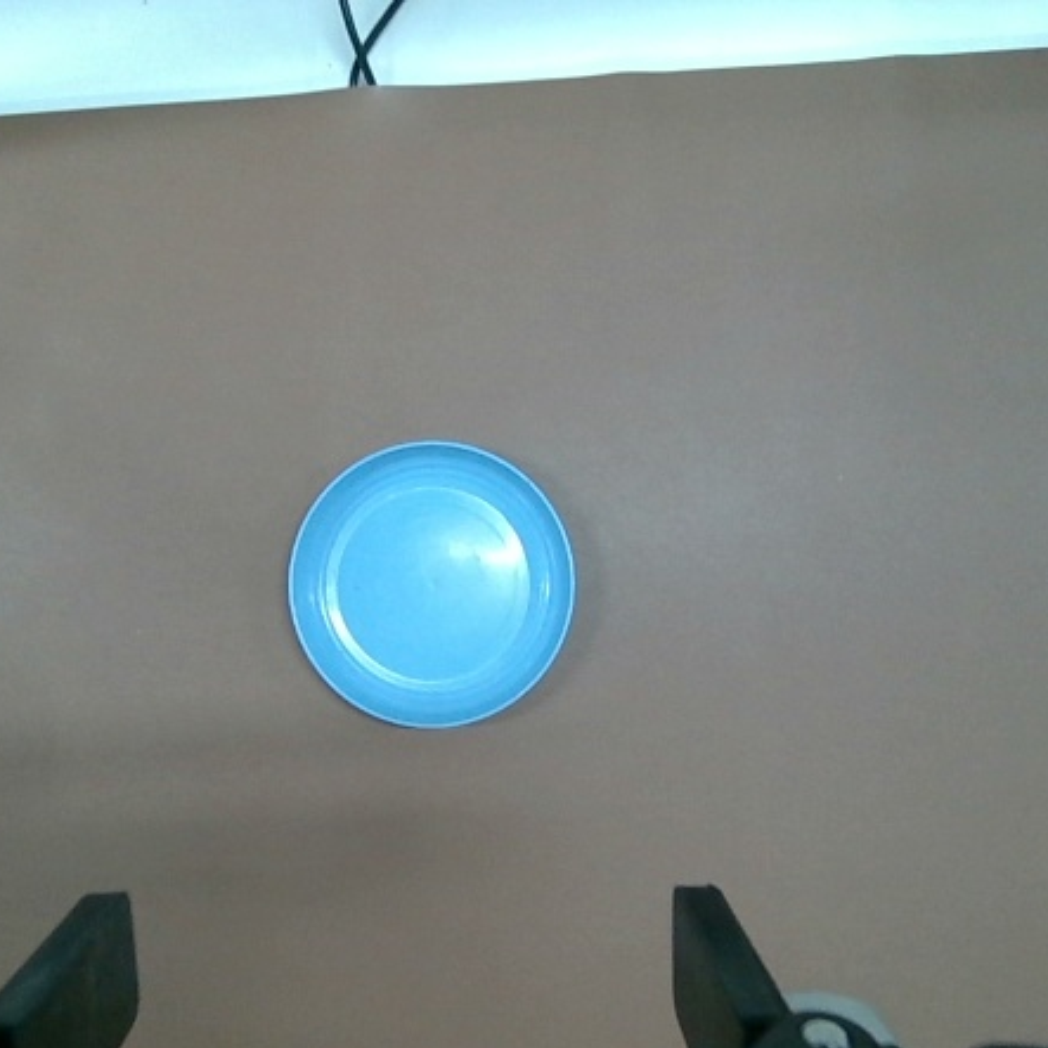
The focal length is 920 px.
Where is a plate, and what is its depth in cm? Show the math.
Pixel: (429, 557)
Edges: (431, 441), (431, 727)
Apparent span = 727 - 441 = 286 px
Physical span ~ 19.8 cm
Depth = focal length * physical span / apparent span = 920 * 19.8 / 286 = 63.7 cm
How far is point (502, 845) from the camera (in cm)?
64.4
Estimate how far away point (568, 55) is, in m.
0.66
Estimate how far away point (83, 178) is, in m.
0.67
